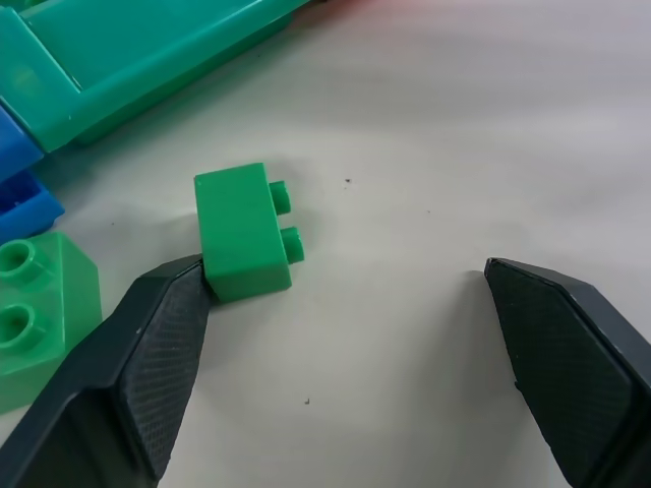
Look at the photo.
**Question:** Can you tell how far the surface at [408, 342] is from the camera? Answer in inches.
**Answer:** About 3.9 inches.

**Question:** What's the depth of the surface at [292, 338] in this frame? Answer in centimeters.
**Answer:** That's 10.0 centimeters.

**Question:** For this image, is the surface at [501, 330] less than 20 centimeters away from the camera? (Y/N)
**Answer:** Y

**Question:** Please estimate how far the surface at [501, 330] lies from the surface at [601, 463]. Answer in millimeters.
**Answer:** roughly 35 millimeters

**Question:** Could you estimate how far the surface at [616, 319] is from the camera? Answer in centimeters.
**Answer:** Approximately 6.6 centimeters.

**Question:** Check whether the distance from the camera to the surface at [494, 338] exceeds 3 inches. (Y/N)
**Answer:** Y

